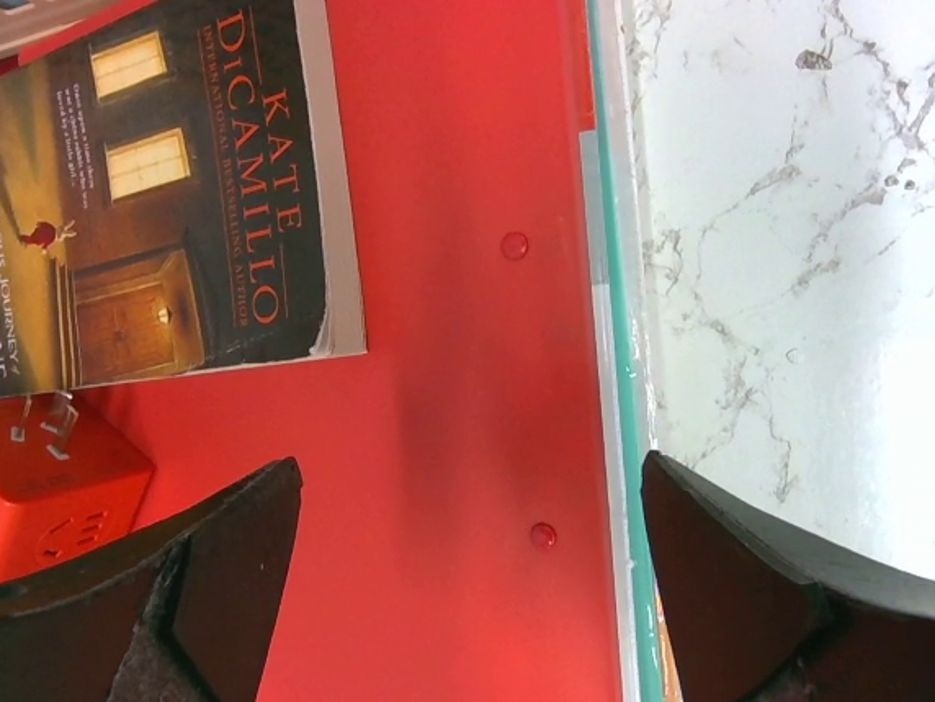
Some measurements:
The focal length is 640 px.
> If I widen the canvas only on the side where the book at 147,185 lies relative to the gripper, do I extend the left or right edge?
left
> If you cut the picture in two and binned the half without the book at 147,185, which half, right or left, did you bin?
right
